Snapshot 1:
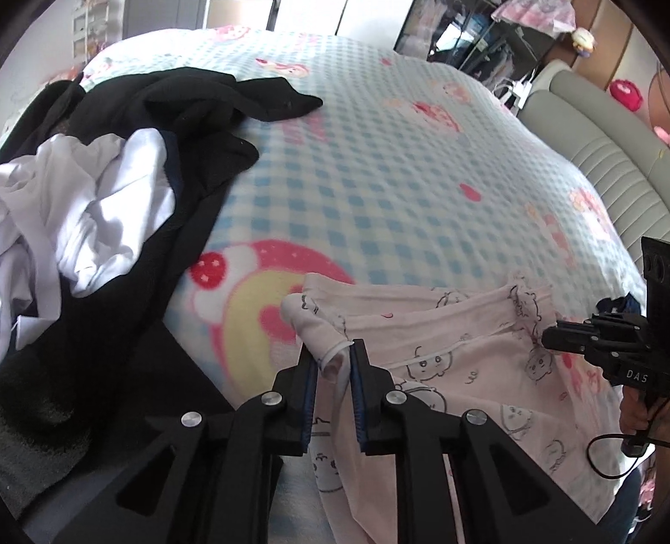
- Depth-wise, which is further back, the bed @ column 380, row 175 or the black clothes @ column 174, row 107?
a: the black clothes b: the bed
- b
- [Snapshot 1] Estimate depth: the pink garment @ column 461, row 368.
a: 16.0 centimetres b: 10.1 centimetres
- a
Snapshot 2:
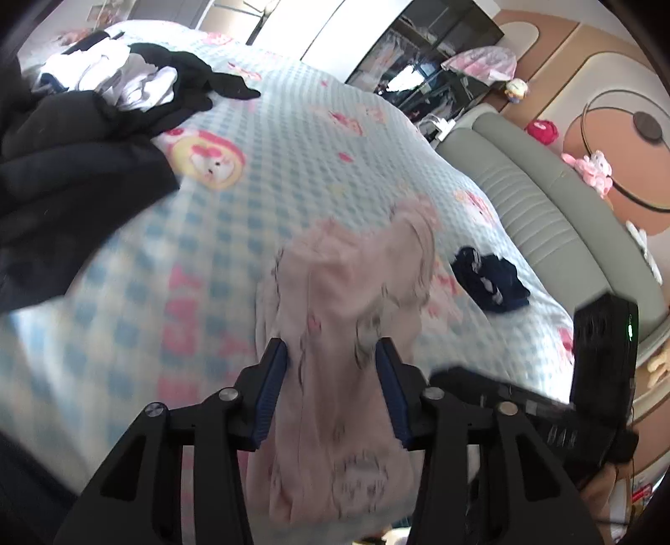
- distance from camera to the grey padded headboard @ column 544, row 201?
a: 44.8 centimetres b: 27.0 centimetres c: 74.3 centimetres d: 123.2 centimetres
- c
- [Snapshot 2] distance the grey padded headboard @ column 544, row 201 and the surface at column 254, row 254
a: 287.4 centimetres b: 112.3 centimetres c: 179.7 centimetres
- b
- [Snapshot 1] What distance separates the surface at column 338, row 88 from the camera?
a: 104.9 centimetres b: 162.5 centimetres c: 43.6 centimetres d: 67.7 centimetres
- c
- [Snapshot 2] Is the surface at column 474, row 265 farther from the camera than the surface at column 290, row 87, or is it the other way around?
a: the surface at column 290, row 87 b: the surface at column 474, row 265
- a
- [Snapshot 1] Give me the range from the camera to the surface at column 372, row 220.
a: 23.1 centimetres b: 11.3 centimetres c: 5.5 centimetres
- a
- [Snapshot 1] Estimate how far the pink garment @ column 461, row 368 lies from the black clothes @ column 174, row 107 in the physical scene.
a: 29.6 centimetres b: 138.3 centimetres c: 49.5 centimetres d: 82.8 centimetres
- a
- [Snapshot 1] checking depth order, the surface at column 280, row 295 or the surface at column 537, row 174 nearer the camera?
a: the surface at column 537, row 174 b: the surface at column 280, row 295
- b
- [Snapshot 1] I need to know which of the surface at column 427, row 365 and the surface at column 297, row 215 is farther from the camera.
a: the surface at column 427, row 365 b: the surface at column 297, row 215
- b
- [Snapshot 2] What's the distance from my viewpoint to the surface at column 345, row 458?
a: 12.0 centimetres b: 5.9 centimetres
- a
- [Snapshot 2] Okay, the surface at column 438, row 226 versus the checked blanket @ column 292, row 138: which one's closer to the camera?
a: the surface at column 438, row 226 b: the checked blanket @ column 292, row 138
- b
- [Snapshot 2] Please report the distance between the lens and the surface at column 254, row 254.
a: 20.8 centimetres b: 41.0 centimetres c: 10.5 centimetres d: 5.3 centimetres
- a
